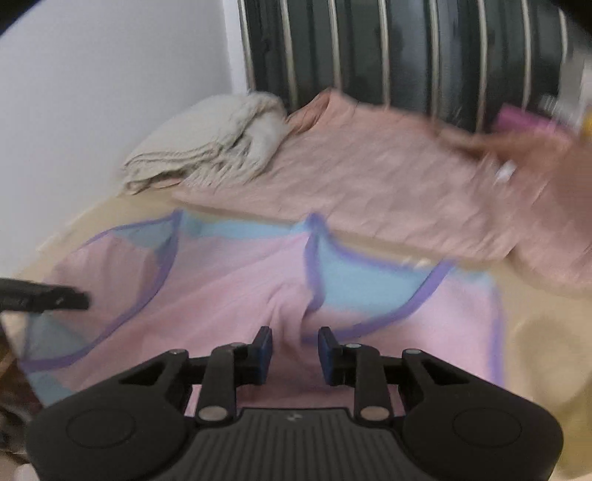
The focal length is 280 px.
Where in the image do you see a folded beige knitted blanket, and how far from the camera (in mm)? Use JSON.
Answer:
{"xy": [207, 148], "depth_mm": 407}

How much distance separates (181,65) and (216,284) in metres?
0.714

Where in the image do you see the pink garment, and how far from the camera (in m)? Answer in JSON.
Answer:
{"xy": [222, 296], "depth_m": 0.226}

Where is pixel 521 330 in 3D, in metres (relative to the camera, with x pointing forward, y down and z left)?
(0.167, 0.052, -0.187)

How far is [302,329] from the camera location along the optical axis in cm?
19.0

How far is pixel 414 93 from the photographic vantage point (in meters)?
0.594

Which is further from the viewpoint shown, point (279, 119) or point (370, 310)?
point (279, 119)

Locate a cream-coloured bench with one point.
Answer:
(537, 333)

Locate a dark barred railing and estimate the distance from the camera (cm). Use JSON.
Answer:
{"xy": [407, 48], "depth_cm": 51.5}

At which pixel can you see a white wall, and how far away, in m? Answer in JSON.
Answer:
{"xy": [111, 93], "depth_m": 0.416}

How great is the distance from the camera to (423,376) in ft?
0.223

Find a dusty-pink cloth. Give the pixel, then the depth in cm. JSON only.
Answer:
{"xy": [370, 178], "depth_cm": 39.3}

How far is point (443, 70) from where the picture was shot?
1.670ft

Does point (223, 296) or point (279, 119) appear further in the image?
point (279, 119)

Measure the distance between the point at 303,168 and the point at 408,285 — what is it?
11.54 inches

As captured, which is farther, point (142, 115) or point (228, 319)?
point (142, 115)

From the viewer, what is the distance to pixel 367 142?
0.550 meters

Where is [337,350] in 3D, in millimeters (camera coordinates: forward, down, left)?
(99, 31, -16)

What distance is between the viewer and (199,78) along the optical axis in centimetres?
64.8

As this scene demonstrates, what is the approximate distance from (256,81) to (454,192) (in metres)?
0.688

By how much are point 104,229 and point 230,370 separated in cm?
43.6

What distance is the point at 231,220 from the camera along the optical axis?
336mm

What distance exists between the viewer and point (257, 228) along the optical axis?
30.9 centimetres
